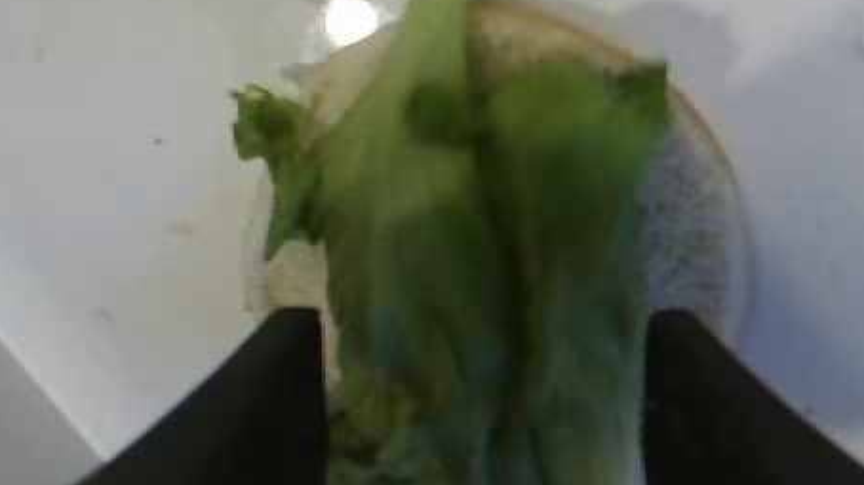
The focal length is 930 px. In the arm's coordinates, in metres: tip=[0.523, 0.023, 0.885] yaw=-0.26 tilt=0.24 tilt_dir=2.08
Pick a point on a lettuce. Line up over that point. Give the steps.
Lettuce: at (482, 271)
Going straight down, the gripper lands at: (496, 349)
Error right in the image ≈ -0.003 m
Error up in the image ≈ 0.011 m
Image right, in the arm's axes = (cos(yaw), sin(yaw)) = (cos(-0.26), sin(-0.26)) = (0.966, -0.257)
Image up, in the arm's axes = (-sin(yaw), cos(yaw)) = (0.257, 0.966)
Move = error right × image right + error up × image up = -0.003 × (0.966, -0.257) + 0.011 × (0.257, 0.966) = (0.000, 0.011) m
New position = tip + move = (0.523, 0.023) + (0.000, 0.011) = (0.523, 0.034) m
Length of the move = √(0.000² + 0.011²) = 0.011 m
Lined up already (within 0.02 m)? 0.011 < 0.02, so yes
